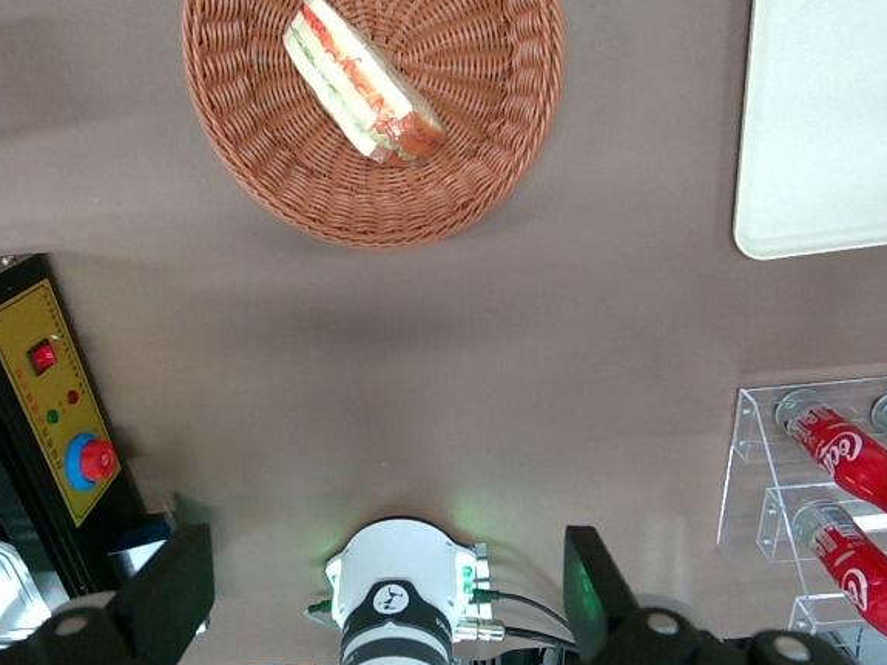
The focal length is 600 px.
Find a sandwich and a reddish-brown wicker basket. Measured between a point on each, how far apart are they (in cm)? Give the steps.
Sandwich: pixel (380, 111), depth ≈ 41.3 cm
Reddish-brown wicker basket: pixel (472, 33), depth ≈ 48.7 cm
Gap in the image plane ≈ 11.6 cm
Depth gap = 48.7 - 41.3 = 7.4 cm
Straight-line distance = √(gap in the image plane² + depth gap²) = √(11.6² + 7.4²) = 13.8 cm
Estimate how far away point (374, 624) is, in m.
0.599
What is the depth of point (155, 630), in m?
0.118
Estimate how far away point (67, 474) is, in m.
0.582
